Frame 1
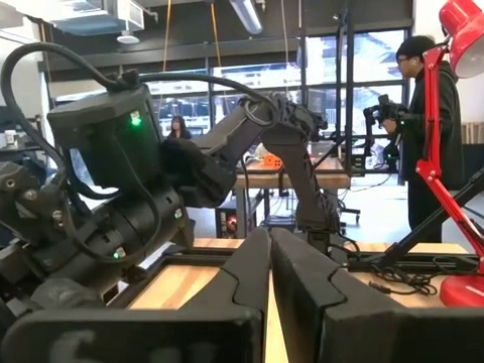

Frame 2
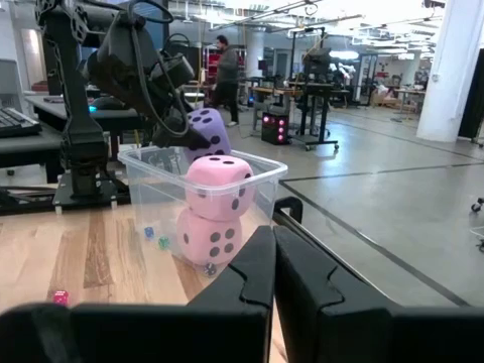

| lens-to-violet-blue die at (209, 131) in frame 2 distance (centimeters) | 55 |
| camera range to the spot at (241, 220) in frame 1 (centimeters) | 211 |
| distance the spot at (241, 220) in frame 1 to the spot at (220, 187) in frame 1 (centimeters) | 182 |
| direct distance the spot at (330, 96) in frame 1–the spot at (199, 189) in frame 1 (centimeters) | 460 |
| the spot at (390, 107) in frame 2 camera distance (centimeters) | 653 |
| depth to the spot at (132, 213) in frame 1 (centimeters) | 25 |
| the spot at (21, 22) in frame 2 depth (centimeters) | 485 |
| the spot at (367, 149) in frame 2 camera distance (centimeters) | 513 |
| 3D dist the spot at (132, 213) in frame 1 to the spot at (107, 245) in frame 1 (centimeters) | 3 |
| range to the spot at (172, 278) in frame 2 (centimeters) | 48 |
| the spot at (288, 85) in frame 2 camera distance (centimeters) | 517 |
